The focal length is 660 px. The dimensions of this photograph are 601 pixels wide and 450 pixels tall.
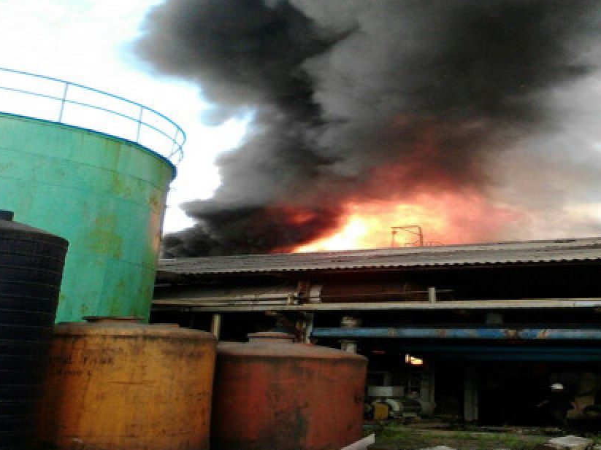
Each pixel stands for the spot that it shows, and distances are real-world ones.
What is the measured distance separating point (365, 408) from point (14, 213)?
896cm

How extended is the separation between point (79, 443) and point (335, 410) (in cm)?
359

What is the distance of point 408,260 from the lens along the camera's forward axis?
1615cm

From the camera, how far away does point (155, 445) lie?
8.22 metres

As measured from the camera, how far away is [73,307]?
569 inches

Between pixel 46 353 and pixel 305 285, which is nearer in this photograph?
pixel 46 353

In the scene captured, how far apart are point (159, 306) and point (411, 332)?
8.18m

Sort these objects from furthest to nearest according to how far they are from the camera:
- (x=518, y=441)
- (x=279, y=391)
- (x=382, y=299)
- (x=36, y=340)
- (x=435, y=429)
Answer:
1. (x=382, y=299)
2. (x=435, y=429)
3. (x=518, y=441)
4. (x=279, y=391)
5. (x=36, y=340)

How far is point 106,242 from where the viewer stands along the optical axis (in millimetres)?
15103

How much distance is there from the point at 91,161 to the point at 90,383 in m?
7.77

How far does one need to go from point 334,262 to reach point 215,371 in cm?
838

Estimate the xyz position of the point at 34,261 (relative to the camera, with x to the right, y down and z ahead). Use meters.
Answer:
(-2.83, 0.39, 7.32)

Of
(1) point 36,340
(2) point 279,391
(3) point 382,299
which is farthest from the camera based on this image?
(3) point 382,299

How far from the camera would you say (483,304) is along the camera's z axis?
14403mm

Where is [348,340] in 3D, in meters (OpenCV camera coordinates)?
(1.21, 2.89, 16.56)

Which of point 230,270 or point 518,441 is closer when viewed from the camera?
point 518,441

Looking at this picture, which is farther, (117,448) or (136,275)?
(136,275)

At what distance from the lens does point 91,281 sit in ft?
48.4

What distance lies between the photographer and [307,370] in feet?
31.8

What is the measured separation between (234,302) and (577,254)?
9303 millimetres

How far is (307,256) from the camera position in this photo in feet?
70.0

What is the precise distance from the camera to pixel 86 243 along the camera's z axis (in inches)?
579

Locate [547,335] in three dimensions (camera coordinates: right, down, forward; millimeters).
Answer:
(5173, 2316, 13593)
